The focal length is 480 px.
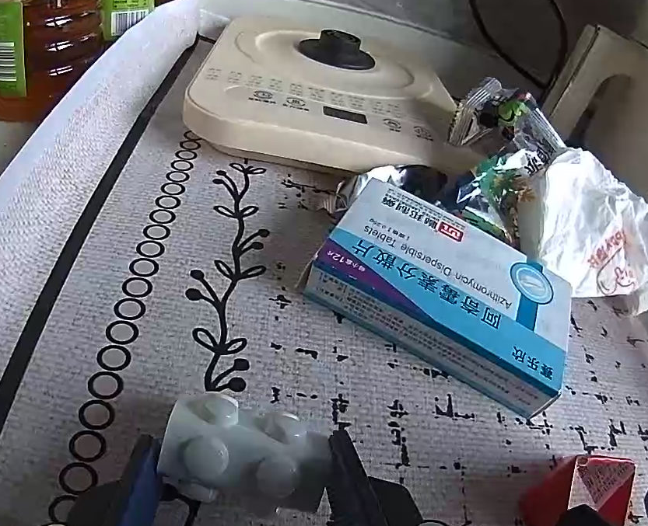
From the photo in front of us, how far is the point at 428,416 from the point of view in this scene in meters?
0.158

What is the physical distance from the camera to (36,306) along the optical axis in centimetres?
14.7

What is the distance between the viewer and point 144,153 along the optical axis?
230mm

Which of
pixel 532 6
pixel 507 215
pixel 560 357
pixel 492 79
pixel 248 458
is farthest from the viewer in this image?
pixel 532 6

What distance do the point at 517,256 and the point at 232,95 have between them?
6.28 inches

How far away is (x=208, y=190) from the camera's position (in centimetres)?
21.9

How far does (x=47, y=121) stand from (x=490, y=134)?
22.3 cm

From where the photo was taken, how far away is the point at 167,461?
3.97 inches

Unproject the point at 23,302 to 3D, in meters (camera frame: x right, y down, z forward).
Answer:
(-0.106, 0.012, 0.146)

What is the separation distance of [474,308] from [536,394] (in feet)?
0.130

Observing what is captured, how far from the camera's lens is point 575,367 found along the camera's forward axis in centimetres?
19.8

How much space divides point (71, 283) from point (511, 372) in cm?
16.3

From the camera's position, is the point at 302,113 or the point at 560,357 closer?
the point at 560,357

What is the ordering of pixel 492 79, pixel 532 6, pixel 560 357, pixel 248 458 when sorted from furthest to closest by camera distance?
pixel 532 6, pixel 492 79, pixel 560 357, pixel 248 458

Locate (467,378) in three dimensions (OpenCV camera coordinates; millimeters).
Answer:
(55, 42, 171)

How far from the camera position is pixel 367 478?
9.5cm

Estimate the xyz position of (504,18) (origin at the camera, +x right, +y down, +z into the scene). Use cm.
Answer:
(17.8, -23.3, 39.0)

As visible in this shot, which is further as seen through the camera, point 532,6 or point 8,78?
point 532,6

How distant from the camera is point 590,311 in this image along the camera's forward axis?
23.4 cm

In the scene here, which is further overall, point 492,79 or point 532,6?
point 532,6

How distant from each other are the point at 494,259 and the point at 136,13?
0.271m

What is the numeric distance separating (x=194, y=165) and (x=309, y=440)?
16.3cm

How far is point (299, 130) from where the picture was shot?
0.736 ft
